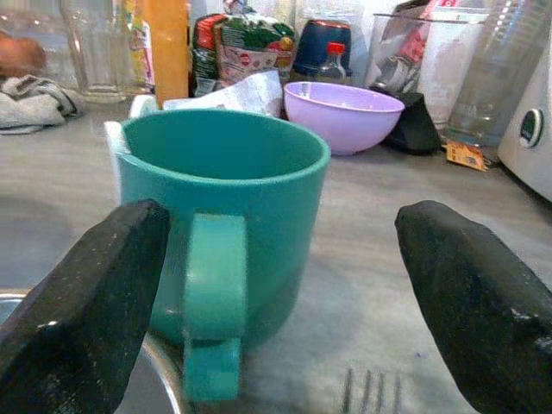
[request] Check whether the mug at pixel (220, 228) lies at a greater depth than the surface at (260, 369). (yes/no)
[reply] no
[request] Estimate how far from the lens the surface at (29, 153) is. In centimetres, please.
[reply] Around 33 centimetres.
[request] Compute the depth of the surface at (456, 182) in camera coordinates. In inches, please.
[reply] It's about 15 inches away.
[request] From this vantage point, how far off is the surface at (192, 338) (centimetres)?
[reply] Around 9 centimetres.
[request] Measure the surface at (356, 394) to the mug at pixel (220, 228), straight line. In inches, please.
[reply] Roughly 4 inches.
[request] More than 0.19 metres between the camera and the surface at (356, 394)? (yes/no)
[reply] no
